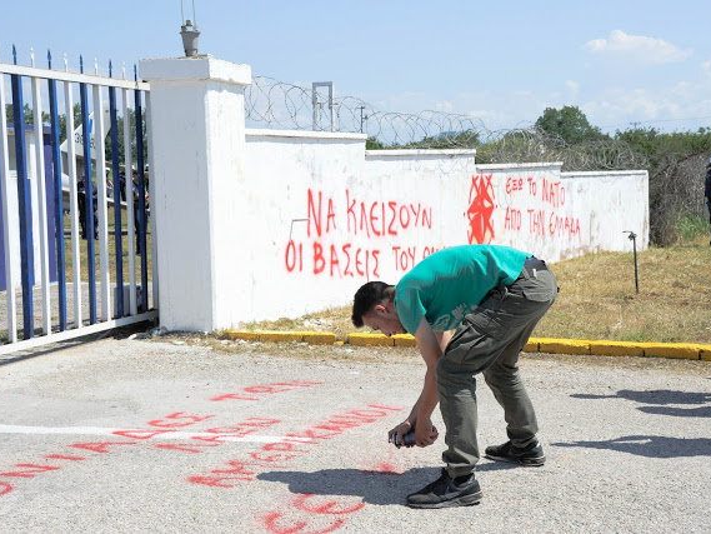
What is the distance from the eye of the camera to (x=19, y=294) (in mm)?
11871

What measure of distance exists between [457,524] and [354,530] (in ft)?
1.50

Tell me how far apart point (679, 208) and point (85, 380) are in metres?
18.2

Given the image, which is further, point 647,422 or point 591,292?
point 591,292

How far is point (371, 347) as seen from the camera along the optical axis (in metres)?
8.55

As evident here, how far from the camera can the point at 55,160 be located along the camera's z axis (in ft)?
26.1

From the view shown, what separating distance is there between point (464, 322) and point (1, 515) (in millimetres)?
2248

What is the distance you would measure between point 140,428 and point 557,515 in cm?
279

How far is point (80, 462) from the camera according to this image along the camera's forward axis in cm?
502

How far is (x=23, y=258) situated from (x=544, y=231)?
10.8m

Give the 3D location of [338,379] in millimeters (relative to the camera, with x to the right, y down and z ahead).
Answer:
(-136, 876, 7287)

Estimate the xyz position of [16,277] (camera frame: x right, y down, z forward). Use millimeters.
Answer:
(-4553, 134, 12625)

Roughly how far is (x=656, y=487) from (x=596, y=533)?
75cm

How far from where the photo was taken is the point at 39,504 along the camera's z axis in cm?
434

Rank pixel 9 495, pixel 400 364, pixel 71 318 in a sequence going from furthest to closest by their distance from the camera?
pixel 71 318 → pixel 400 364 → pixel 9 495

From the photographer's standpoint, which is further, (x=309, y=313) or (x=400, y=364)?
(x=309, y=313)

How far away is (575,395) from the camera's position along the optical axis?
6672 millimetres

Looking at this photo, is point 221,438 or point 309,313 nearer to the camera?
point 221,438

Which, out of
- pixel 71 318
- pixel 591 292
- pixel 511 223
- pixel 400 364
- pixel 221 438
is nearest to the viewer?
pixel 221 438

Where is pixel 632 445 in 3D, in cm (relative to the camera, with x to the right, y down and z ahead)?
(158, 102, 531)

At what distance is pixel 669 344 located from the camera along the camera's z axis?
800 centimetres

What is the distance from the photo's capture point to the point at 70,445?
5.36m

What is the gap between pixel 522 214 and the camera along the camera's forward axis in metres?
15.8
